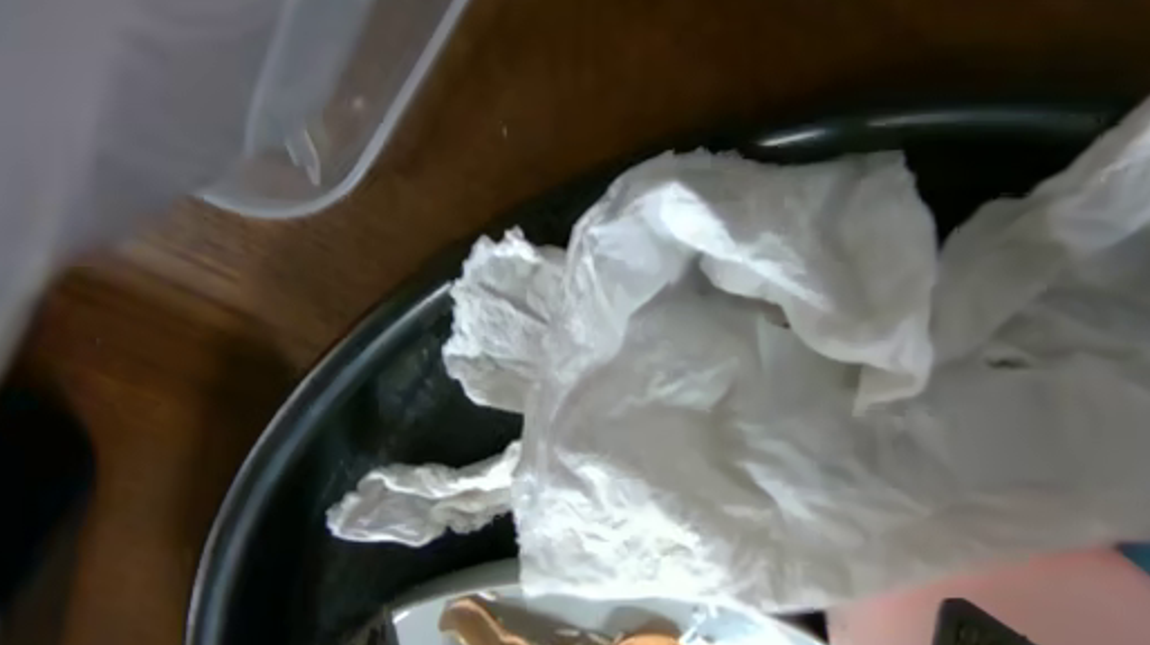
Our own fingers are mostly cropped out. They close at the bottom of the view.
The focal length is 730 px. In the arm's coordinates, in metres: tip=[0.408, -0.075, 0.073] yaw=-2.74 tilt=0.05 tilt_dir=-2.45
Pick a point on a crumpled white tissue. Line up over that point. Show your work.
Crumpled white tissue: at (852, 406)
Where the gripper would land: (659, 490)
Error right in the picture ≈ 0.035 m
Error up in the picture ≈ 0.013 m
Picture right, in the arm's axes = (cos(yaw), sin(yaw)) = (cos(-2.74), sin(-2.74)) = (-0.920, -0.391)
Picture up, in the arm's axes = (-sin(yaw), cos(yaw)) = (0.391, -0.920)
Move = error right × picture right + error up × picture up = 0.035 × (-0.920, -0.391) + 0.013 × (0.391, -0.920) = (-0.027, -0.026) m
Goal = tip + move = (0.408, -0.075) + (-0.027, -0.026) = (0.381, -0.101) m
Distance to move = √((-0.027)² + (-0.026)²) = 0.037 m
Lined up before moving (within 0.02 m)? 0.037 ≥ 0.02, so no
